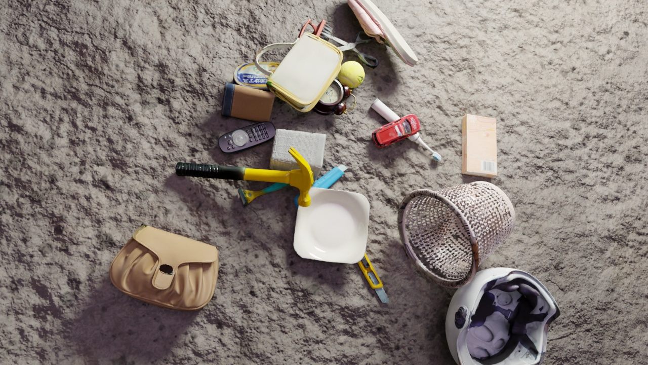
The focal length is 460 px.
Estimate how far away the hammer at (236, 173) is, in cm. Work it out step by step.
Edges: (176, 163), (310, 197)
Real span parallel to the image plane ≈ 29.9 cm
Apparent span = √((310 - 176)² + (197 - 163)²) = 138 px
Distance from the camera = focal length × real span / apparent span = 460 × 29.9 / 138 = 99.7 cm
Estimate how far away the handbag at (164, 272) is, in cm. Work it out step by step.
Edges: (115, 256), (216, 287)
Real span parallel to the image plane ≈ 21.1 cm
Apparent span = √((216 - 115)² + (287 - 256)²) = 106 px
Distance from the camera = focal length × real span / apparent span = 460 × 21.1 / 106 = 91.6 cm
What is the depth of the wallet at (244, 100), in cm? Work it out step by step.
Edges: (223, 98), (272, 109)
Real span parallel to the image plane ≈ 11.6 cm
Apparent span = √((272 - 223)² + (109 - 98)²) = 50 px
Distance from the camera = focal length × real span / apparent span = 460 × 11.6 / 50 = 106.7 cm
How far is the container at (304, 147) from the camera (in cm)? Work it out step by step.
Edges: (272, 148), (324, 156)
Real span parallel to the image plane ≈ 11.9 cm
Apparent span = √((324 - 272)² + (156 - 148)²) = 53 px
Distance from the camera = focal length × real span / apparent span = 460 × 11.9 / 53 = 103.3 cm
